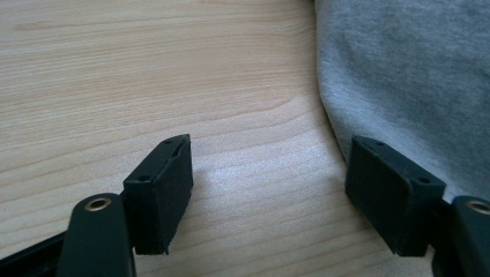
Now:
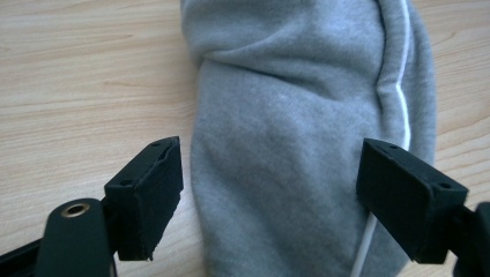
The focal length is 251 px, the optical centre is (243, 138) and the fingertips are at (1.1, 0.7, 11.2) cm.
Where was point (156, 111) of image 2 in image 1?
[261, 28]
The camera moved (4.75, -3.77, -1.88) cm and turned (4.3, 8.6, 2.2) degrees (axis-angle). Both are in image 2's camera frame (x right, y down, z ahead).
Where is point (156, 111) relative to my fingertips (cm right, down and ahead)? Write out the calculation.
Same point in image 1: (261, 28)
Lens distortion: small
Without the rotation = (261, 28) rotated by (-4.3, -8.6, -2.2) degrees = (219, 50)
Shift in x = 219 - 156 = 63 px
Pixels from centre = 219 - 243 = -24 px
Depth = (focal length · move right - pixels from centre · move ahead) / shift = (251 · 4.75 - (-24) · (-1.88)) / 63 = (1192.25 - 45.12) / 63 = 1147.13 / 63 = 18.2 cm
Right of the camera = (x - centre x) · depth / focal length = (156 - 243) · 18.2 / 251 = -6.3 cm
Down from the camera = (y - centre y) · depth / focal length = (111 - 138) · 18.2 / 251 = -2.0 cm
From the fingertips = (right, down, depth) - fingertips = (-6.3, -2.0, 18.2) - (1.1, 0.7, 11.2) = (-7.4, -2.7, 7.0) cm
If I closed now, would that point be between the fingertips? no
